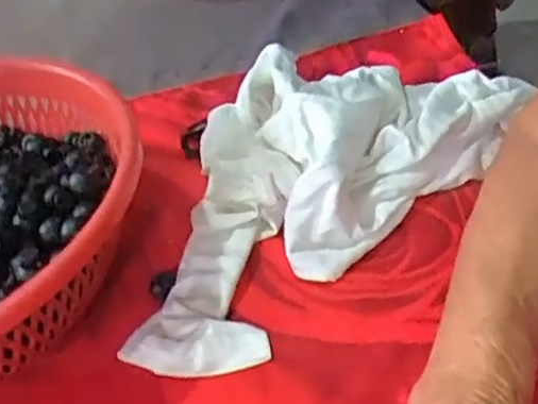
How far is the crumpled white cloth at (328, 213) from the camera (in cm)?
43.1
